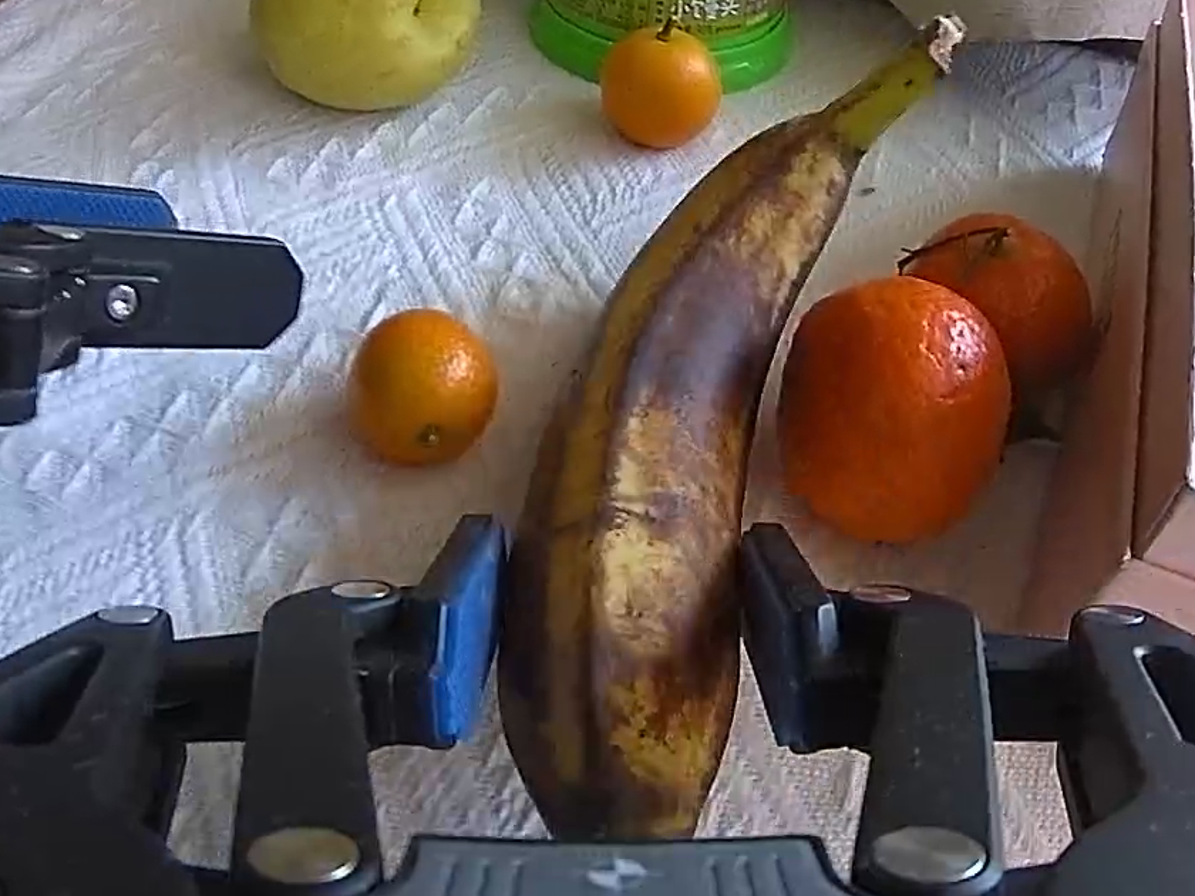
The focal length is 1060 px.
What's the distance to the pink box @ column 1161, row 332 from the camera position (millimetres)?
It's 164 millimetres away.

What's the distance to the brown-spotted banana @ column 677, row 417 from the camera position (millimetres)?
It's 142 millimetres away.

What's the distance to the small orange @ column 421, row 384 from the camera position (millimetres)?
It's 197 millimetres away.

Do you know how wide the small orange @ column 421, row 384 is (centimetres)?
2.9 centimetres wide.

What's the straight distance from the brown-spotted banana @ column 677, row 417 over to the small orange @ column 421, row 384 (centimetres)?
Close to 7.1 centimetres.

